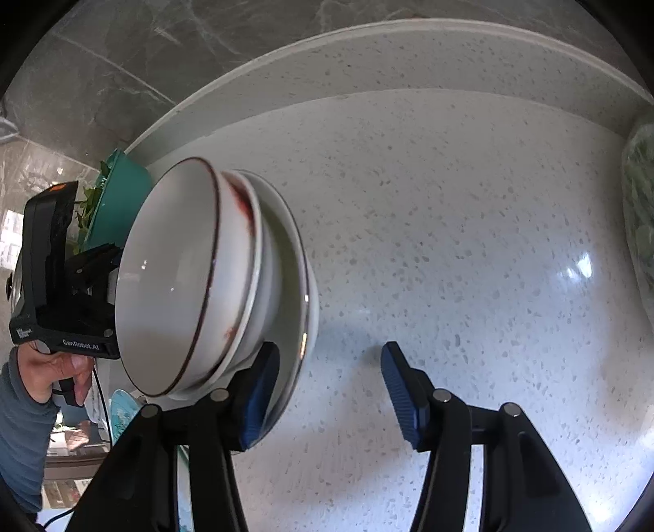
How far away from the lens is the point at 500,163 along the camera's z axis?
10.7 centimetres

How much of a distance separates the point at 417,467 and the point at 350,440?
0.131 ft

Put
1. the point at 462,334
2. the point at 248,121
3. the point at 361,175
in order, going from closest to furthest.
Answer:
the point at 462,334, the point at 361,175, the point at 248,121

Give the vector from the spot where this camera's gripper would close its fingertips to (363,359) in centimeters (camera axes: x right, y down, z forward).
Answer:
(1.7, 0.2, -0.8)

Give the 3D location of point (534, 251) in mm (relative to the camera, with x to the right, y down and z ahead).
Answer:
(105, -16, 94)

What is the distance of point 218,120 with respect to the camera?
0.215 m

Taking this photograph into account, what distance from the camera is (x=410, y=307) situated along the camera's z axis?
118 millimetres

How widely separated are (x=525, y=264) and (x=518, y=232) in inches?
0.68

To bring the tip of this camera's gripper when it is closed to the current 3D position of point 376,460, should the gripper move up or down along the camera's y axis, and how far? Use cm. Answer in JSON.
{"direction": "down", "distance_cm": 5.7}

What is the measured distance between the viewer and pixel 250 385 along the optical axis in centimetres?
7.7

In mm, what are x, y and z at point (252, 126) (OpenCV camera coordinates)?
(-73, -152, 203)

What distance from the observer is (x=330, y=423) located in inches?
4.74

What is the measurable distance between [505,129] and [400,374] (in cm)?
15.8

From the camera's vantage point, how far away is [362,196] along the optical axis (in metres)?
0.141

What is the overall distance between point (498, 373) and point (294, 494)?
0.465ft

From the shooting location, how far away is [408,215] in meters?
0.127

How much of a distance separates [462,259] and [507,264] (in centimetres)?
2.4

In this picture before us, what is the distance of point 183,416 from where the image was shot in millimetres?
63

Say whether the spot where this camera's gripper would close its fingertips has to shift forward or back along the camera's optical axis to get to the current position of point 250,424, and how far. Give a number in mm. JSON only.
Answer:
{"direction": "back", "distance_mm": 63}

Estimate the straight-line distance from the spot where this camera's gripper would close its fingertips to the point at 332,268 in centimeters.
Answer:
4.5

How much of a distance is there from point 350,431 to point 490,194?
5.79 inches

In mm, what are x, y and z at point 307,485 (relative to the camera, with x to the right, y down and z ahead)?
(-12, 125, 116)

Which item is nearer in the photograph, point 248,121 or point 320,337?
point 320,337

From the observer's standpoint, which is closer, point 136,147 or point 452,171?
point 452,171

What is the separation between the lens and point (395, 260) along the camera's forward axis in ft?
0.411

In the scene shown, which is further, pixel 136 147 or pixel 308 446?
pixel 136 147

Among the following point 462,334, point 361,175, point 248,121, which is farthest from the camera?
point 248,121
